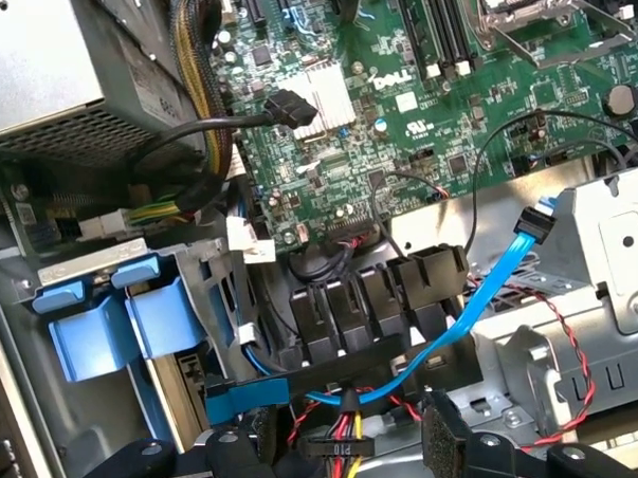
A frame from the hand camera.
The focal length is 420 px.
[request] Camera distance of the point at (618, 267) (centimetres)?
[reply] Maybe 22.4 cm.
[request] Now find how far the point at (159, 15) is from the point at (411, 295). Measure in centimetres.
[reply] 23.8 cm
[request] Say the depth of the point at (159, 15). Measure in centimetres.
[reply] The point at (159, 15) sits about 26.7 cm away.
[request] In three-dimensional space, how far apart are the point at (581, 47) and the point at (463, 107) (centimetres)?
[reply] Estimated: 9.5 cm.
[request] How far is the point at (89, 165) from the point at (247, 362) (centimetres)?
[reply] Straight line: 13.6 cm.
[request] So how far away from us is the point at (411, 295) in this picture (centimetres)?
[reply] 22.9 cm, roughly.
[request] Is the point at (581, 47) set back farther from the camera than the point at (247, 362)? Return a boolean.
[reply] True
